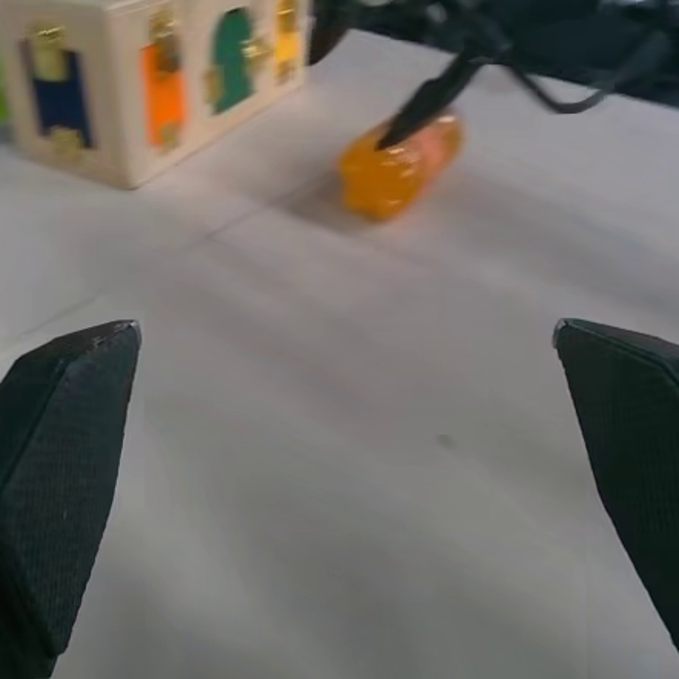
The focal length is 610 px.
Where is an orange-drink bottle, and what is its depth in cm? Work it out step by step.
Location: (386, 180)
Edges: (371, 131), (426, 186)
Span in pixels = sqrt((426 - 371)^2 + (186 - 131)^2) = 78 px
Physical span ≈ 4.9 cm
Distance from the camera = focal length * physical span / span in pixels = 610 * 4.9 / 78 = 38.3 cm
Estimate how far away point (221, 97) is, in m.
0.47
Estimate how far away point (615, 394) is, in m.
0.08
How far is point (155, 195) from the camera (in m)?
0.41
